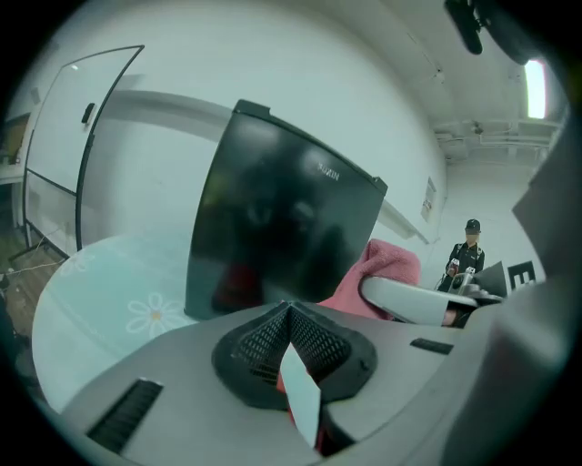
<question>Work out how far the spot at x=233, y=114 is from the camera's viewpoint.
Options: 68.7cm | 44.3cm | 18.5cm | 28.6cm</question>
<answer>18.5cm</answer>
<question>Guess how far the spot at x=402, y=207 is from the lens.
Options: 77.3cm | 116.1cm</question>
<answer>116.1cm</answer>
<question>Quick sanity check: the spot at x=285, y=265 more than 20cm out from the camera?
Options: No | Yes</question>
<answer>Yes</answer>
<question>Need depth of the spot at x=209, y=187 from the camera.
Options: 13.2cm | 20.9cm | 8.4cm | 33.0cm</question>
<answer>20.9cm</answer>
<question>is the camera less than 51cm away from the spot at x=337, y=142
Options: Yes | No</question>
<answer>No</answer>
